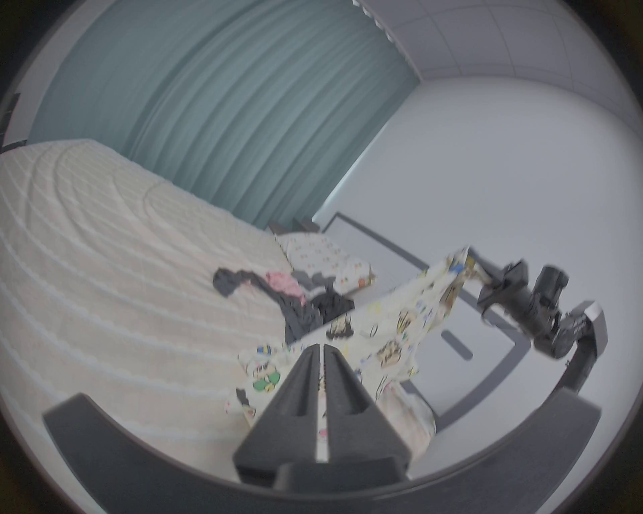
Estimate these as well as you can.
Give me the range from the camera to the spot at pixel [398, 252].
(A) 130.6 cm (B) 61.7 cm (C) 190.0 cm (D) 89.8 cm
D
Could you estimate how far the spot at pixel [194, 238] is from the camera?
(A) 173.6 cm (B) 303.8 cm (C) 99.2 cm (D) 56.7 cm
D
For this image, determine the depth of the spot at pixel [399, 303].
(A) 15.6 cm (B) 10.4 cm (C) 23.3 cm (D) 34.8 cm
C
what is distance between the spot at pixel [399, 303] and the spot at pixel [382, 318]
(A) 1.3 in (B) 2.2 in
A
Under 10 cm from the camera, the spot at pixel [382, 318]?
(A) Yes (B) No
B
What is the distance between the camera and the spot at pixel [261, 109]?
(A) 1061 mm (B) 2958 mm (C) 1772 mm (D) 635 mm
A
